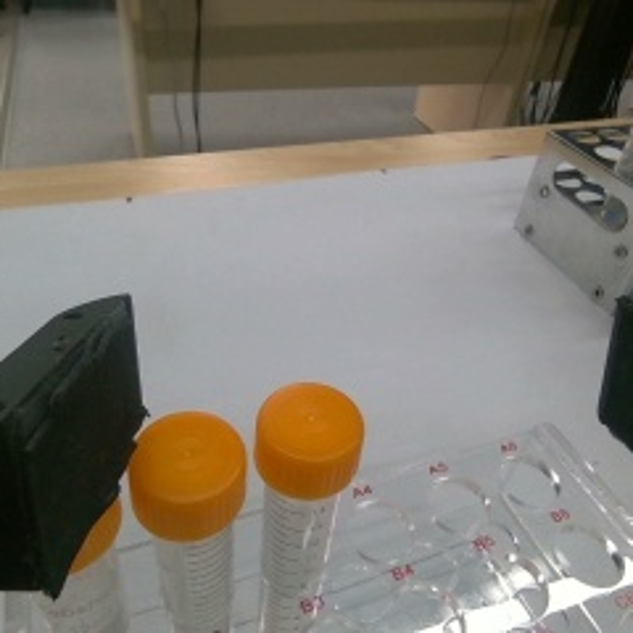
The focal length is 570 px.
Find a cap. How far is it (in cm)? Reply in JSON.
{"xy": [309, 418], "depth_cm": 10.9}
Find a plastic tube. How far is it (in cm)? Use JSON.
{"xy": [188, 460], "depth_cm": 9.9}
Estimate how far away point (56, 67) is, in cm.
259.4
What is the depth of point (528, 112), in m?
1.80
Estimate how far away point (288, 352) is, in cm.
29.7
